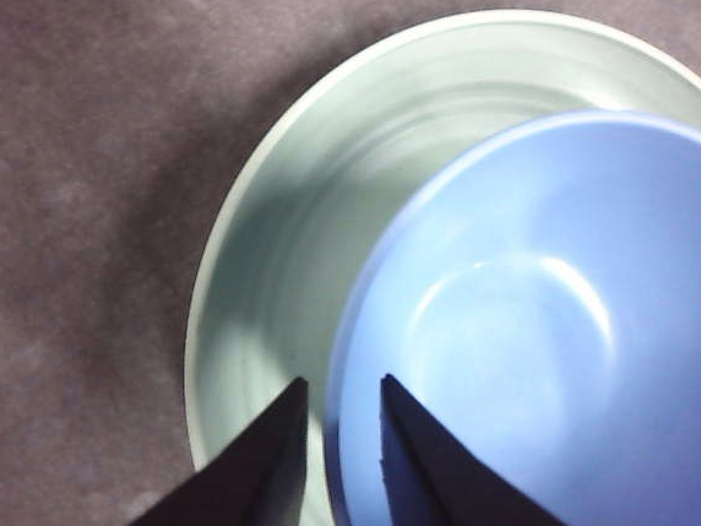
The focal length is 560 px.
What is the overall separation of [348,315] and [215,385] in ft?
0.169

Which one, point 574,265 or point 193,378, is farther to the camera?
point 574,265

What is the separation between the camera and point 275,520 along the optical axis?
8.9 centimetres

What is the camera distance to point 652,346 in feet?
0.549

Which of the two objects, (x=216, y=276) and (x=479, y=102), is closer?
(x=216, y=276)

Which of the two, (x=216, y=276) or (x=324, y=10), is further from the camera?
(x=324, y=10)

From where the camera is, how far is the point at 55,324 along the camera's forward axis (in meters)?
0.158

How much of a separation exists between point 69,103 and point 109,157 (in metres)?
0.019

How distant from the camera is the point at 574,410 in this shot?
17.3 cm

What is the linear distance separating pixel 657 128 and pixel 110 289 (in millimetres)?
146

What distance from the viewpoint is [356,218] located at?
0.569 feet

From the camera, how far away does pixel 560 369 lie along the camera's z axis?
6.83 inches

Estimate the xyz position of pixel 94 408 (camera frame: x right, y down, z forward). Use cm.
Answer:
(-7.3, 4.2, 15.9)

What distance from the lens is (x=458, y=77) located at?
0.170 m

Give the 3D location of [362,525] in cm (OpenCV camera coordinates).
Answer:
(0.2, 5.2, 11.2)

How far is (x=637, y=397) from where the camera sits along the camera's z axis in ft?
0.553

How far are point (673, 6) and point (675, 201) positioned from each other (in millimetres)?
113

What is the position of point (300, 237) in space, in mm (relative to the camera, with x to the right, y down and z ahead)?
(-15, -8, 163)

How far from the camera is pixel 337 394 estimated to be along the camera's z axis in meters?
0.104

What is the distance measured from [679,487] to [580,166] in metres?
0.095

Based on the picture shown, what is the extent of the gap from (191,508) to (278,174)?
0.097 m
